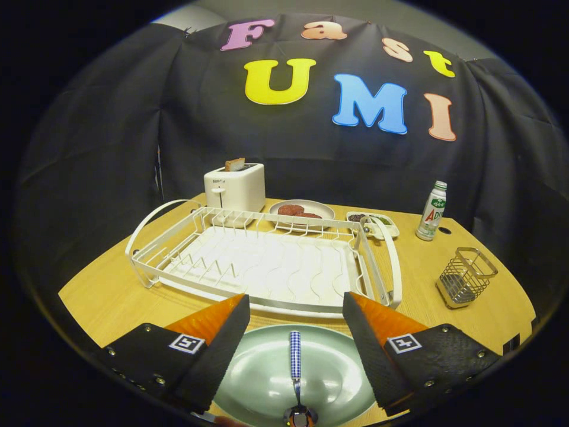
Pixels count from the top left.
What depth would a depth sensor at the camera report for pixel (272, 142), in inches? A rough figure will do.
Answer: 29 inches
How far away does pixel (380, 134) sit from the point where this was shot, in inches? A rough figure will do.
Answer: 27 inches
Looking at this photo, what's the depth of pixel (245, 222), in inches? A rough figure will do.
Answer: 19 inches
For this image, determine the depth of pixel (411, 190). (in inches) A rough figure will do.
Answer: 30 inches
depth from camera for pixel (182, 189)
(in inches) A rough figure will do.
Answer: 33 inches
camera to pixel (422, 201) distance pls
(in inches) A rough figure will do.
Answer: 30 inches
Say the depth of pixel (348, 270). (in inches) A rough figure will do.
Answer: 13 inches
